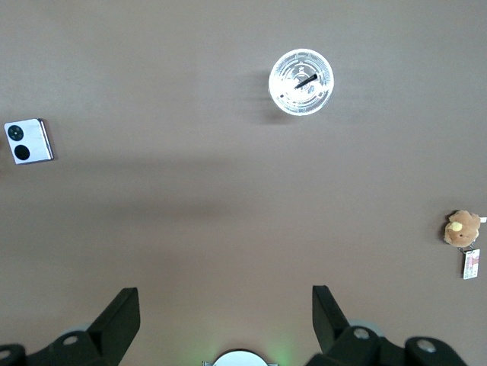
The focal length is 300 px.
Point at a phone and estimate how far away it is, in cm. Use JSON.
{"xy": [28, 141], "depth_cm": 60.7}
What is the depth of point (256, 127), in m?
0.60
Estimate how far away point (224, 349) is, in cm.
72.8
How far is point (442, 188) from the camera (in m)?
0.62
